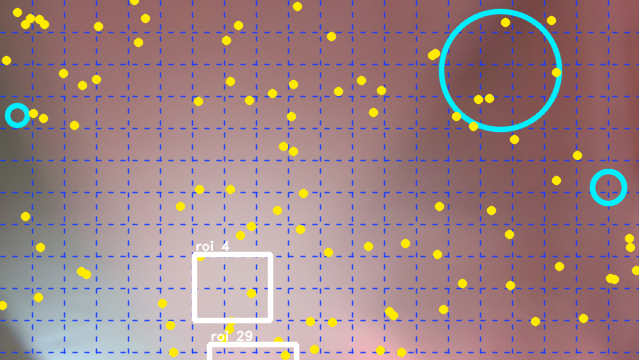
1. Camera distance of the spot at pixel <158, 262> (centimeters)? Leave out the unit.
9.5
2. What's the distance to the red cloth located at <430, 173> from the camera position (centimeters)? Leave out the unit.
10.8
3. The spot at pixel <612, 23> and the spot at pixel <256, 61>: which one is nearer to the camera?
spot at pixel <256, 61>
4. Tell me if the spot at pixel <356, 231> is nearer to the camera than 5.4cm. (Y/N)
N
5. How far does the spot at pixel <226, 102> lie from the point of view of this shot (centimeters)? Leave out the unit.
9.4
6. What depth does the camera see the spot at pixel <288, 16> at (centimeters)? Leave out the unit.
9.4
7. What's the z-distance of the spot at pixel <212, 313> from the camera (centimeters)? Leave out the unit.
10.0
